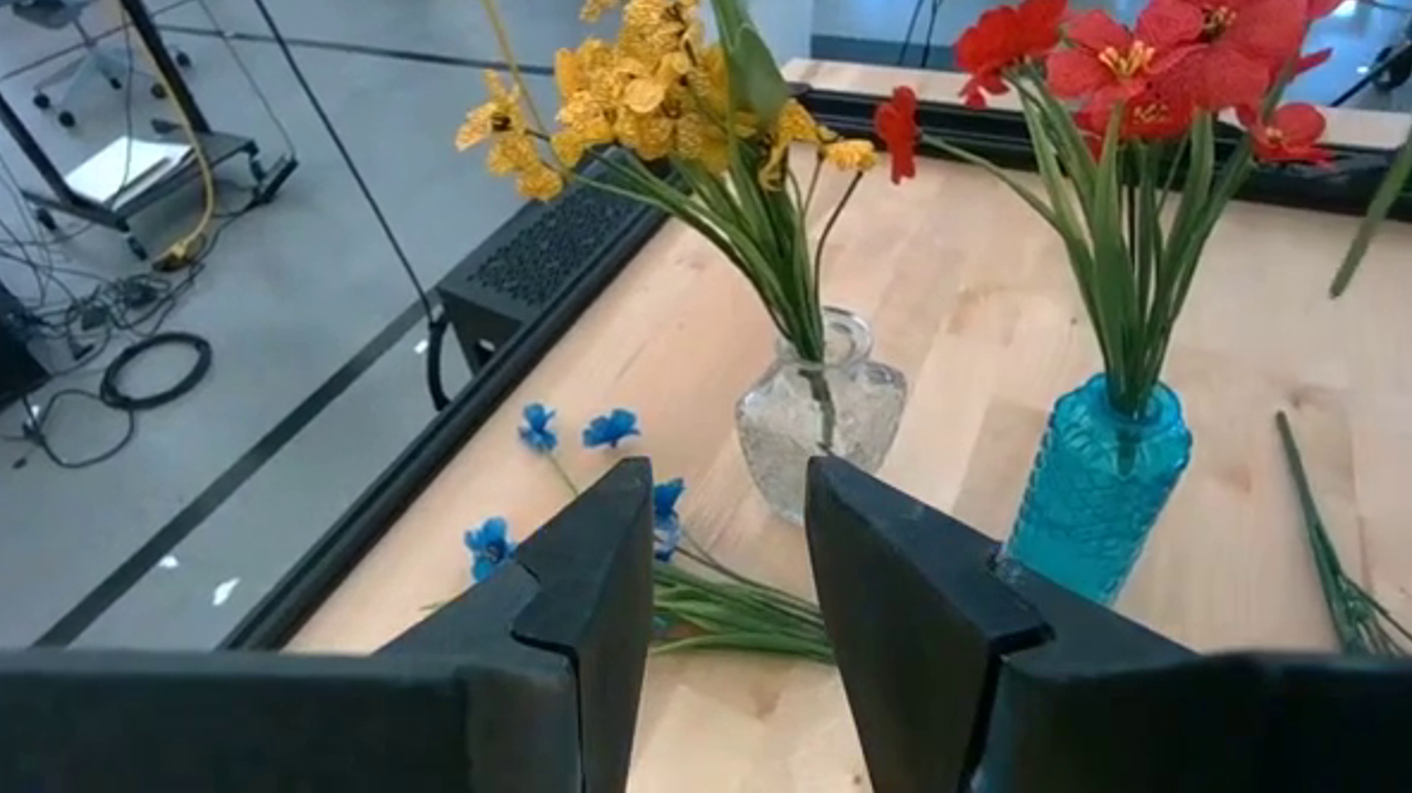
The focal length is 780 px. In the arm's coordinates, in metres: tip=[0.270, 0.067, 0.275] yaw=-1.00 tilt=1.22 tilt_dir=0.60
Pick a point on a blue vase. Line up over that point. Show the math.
Blue vase: at (1112, 462)
Going straight down, the gripper lands: below the image
Offset right in the image ≈ 0.156 m
Offset up in the image ≈ 0.140 m
Image right, in the arm's axes = (cos(yaw), sin(yaw)) = (cos(-1.00), sin(-1.00)) = (0.540, -0.841)
Image up, in the arm's axes = (-sin(yaw), cos(yaw)) = (0.841, 0.540)
Move = offset right × image right + offset up × image up = 0.156 × (0.540, -0.841) + 0.140 × (0.841, 0.540) = (0.202, -0.056) m
Goal = tip + move = (0.270, 0.067) + (0.202, -0.056) = (0.472, 0.011) m
Length of the move = √(0.202² + (-0.056)²) = 0.210 m
Lined up already (within 0.02 m)? 0.210 ≥ 0.02, so no
